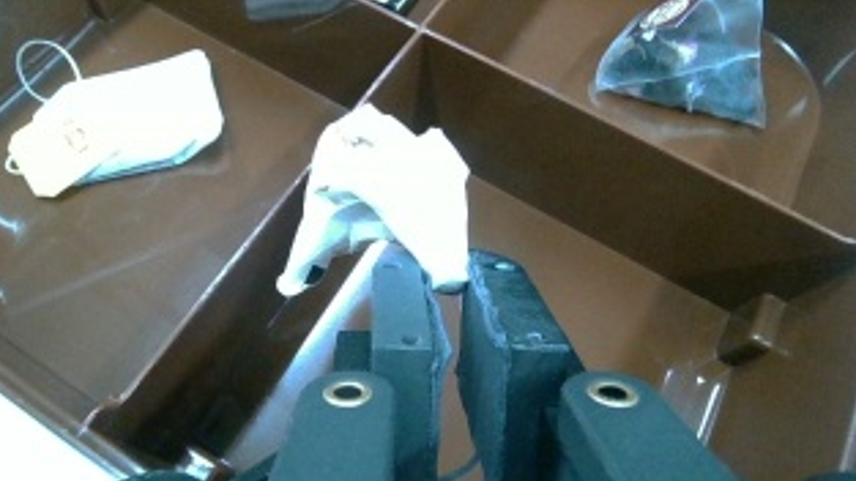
[request] If a laser pointer held at the tan tag at (61, 143) put its dot on the dark pyramid-shaped sachet at (693, 50), in which direction across the image was it shining, left or right?
[reply] Right.
[request] Would nudging the tan tag at (61, 143) leftward in the camera's view give it more room from the dark pyramid-shaped sachet at (693, 50)?
[reply] Yes.
